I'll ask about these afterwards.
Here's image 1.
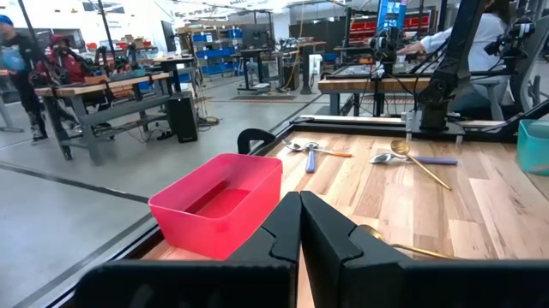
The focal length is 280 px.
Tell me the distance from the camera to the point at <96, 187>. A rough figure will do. 2.5 metres
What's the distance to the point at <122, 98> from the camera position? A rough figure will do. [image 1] 3.6 metres
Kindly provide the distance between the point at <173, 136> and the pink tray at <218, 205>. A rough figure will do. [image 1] 3.6 metres
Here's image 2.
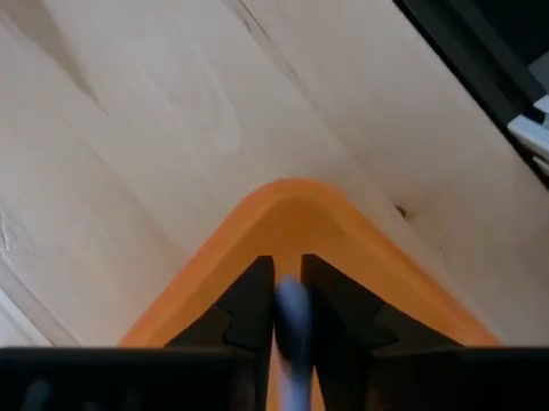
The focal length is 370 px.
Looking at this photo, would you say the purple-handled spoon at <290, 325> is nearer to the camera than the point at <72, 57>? yes
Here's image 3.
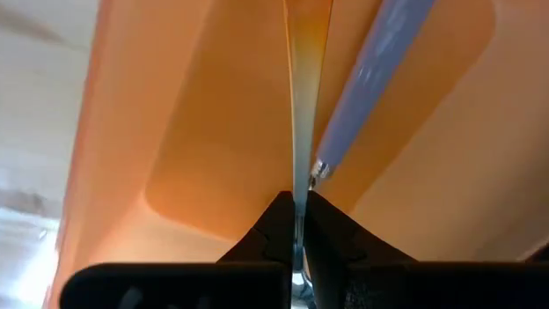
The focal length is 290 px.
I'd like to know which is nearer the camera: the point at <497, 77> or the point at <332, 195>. the point at <497, 77>
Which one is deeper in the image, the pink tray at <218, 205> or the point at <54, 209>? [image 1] the point at <54, 209>
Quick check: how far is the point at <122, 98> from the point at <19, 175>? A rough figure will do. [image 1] 1.4 metres
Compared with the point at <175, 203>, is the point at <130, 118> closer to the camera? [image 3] yes
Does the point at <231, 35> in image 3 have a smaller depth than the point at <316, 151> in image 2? yes
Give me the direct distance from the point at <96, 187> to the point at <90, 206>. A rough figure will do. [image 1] 0.3 metres
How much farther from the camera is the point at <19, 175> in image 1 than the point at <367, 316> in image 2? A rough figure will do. 2.9 metres
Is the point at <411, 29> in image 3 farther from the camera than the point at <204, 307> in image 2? no
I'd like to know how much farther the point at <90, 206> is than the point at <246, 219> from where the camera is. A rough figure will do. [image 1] 1.9 metres
